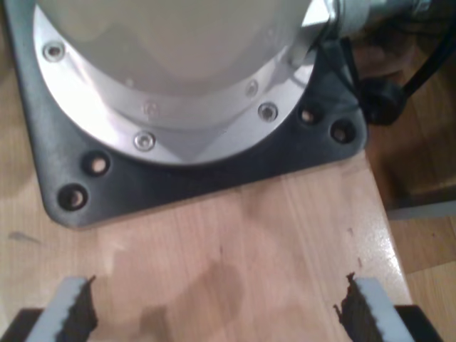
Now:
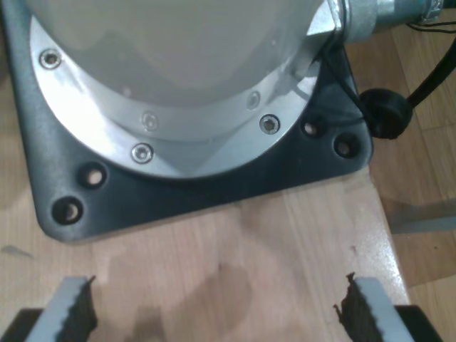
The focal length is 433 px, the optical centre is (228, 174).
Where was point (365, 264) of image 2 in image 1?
[361, 245]
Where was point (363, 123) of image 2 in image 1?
[358, 110]
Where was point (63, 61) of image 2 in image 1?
[67, 53]
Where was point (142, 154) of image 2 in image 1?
[144, 142]
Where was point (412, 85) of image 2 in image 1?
[408, 73]
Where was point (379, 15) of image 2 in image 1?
[372, 5]
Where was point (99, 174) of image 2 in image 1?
[103, 161]
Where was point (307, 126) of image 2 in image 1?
[304, 113]
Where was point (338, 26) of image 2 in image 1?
[332, 17]
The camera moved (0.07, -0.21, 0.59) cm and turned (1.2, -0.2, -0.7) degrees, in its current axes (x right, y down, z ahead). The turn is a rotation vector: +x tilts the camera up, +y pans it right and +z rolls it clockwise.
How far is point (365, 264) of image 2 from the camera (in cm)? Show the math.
In image 1: (361, 245)
Lens distortion: small
Without the rotation = (361, 245) rotated by (-1.2, 0.2, 0.7) degrees = (362, 256)
Shift in y = 256 - 264 = -8 px, too small to triangulate
Depth ≈ 19.5 cm
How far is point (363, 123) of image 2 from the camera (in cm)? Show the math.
In image 1: (358, 110)
Lens distortion: small
Without the rotation = (358, 110) rotated by (-1.2, 0.2, 0.7) degrees = (360, 121)
Shift in x = 360 - 363 = -3 px, too small to triangulate
Depth ≈ 20.2 cm
